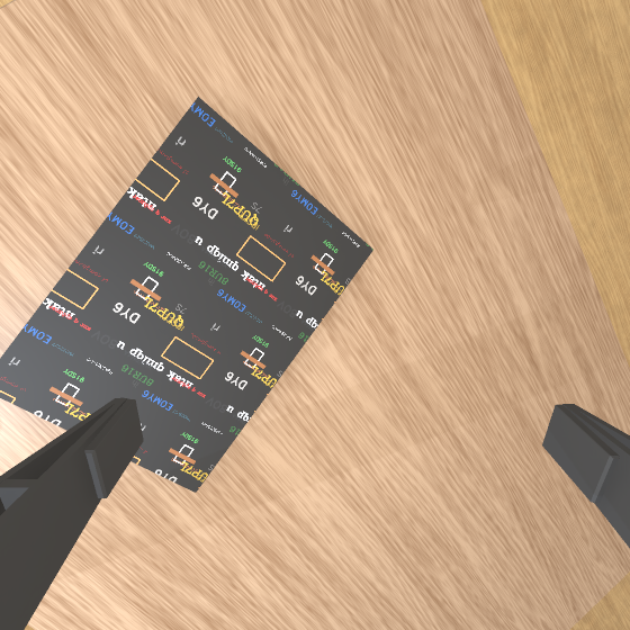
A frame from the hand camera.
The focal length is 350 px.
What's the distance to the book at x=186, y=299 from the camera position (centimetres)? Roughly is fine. The depth is 24 cm.
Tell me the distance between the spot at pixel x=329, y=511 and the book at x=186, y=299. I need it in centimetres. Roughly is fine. Looks like 23 cm.
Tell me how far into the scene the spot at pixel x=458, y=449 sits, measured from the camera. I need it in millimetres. Approximately 346 mm.
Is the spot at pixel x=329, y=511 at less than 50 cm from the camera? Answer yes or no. Yes.
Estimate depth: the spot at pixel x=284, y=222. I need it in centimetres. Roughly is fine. Close to 25 cm.
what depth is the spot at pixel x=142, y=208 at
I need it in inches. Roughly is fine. It's about 9 in away.
